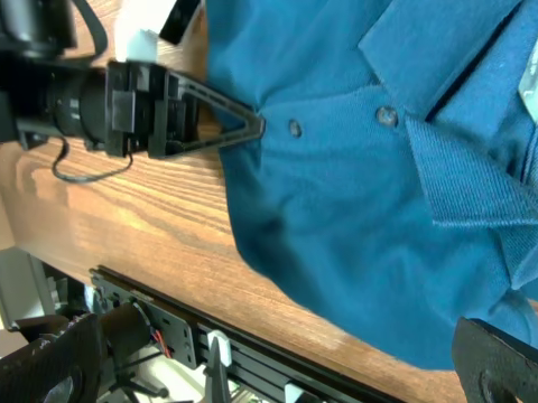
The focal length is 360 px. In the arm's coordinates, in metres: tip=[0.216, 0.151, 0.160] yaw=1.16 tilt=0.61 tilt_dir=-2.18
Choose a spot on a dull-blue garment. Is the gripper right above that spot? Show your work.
Dull-blue garment: pixel (410, 197)
Spot straight below the gripper: (436, 193)
Gap right in the image ≈ -0.017 m
Gap up in the image ≈ -0.007 m
Image right, in the arm's axes = (cos(yaw), sin(yaw)) = (cos(1.16), sin(1.16)) = (0.399, 0.917)
Image up, in the arm's axes = (-sin(yaw), cos(yaw)) = (-0.917, 0.399)
Move = gap right × image right + gap up × image up = -0.017 × (0.399, 0.917) + (-0.007) × (-0.917, 0.399) = (0.000, -0.018) m
Goal = tip + move = (0.216, 0.151) + (0.000, -0.018) = (0.216, 0.133) m
Distance to move = √(0.000² + (-0.018)²) = 0.018 m
Lined up (within 0.02 m)? 0.018 < 0.02, so yes
